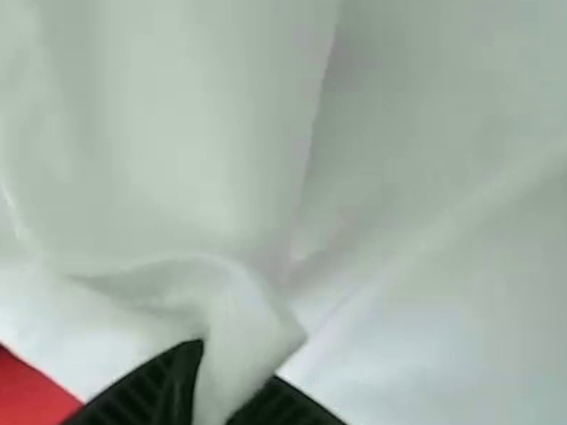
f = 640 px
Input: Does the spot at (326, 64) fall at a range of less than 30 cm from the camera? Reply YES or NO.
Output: YES
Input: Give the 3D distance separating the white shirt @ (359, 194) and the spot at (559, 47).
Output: About 5.1 cm
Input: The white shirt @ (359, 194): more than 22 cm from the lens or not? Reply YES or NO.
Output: NO
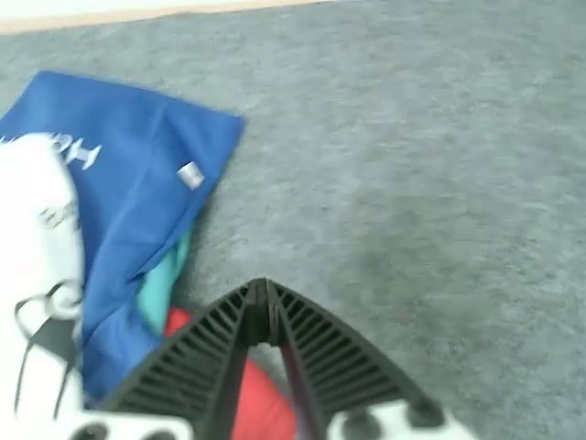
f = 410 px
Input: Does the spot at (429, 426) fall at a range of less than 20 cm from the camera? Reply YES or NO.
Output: YES
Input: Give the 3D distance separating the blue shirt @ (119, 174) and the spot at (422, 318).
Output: About 23.6 cm
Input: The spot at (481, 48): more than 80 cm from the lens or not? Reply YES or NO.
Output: NO
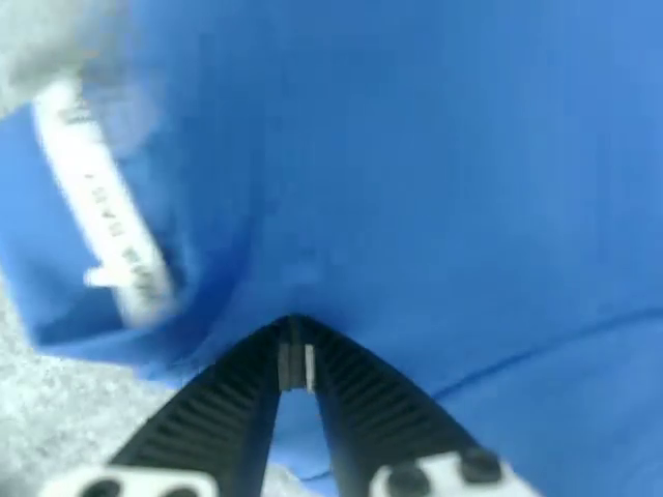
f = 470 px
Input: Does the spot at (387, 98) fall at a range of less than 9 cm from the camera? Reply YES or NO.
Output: NO
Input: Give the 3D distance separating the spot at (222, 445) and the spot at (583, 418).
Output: About 12.9 cm
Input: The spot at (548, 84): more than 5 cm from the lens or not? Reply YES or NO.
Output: YES
